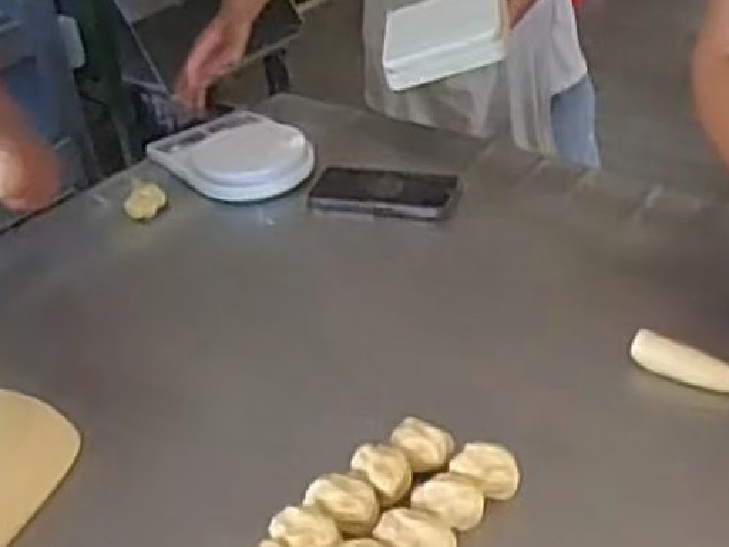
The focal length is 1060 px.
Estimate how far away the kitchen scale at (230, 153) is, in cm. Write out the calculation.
Edges: (146, 152), (315, 165)
Actual size ~ 20.6 cm
Apparent size = sqrt((315 - 146)**2 + (165 - 152)**2) = 169 px
Distance from the camera = focal length * actual size / apparent size = 1060 * 20.6 / 169 = 129.2 cm
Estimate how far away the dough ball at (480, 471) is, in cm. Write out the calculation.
Edges: (459, 449), (517, 491)
Actual size ~ 5.6 cm
Apparent size = sqrt((517 - 459)**2 + (491 - 449)**2) = 72 px
Distance from the camera = focal length * actual size / apparent size = 1060 * 5.6 / 72 = 82.4 cm
